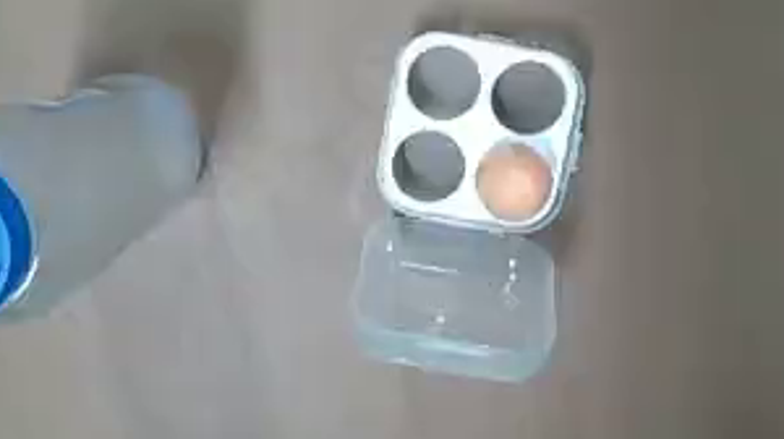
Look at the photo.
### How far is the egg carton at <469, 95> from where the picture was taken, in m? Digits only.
0.567

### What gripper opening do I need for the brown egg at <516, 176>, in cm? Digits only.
4.0

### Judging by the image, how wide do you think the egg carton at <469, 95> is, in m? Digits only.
0.107

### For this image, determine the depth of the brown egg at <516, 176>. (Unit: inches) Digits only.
21.6

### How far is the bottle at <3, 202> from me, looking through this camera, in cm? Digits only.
36.9

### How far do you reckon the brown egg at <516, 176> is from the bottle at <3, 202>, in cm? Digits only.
27.6

